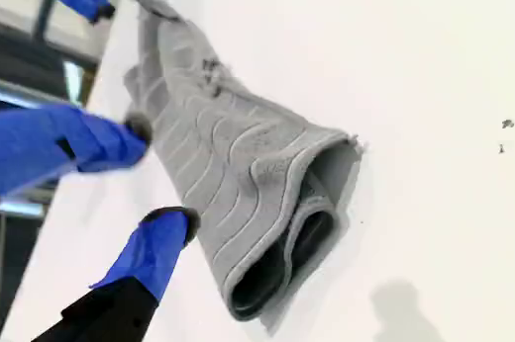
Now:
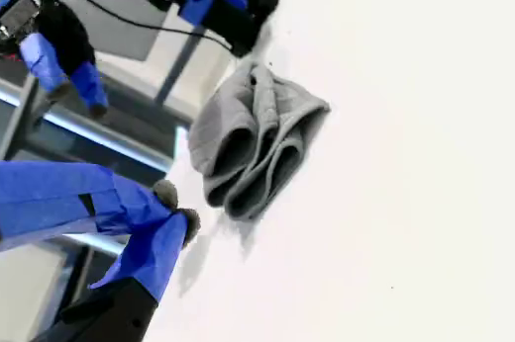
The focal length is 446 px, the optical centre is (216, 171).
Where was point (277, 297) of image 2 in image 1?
hidden
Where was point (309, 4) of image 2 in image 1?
out of view
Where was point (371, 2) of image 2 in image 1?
out of view
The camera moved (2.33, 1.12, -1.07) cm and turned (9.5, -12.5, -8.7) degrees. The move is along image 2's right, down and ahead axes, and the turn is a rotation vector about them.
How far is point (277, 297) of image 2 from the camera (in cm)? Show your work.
Match in image 1: hidden, so can't triangulate
Depth ≈ 26.1 cm
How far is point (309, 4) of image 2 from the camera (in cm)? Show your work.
Match in image 1: out of view, so can't triangulate
Depth ≈ 46.0 cm
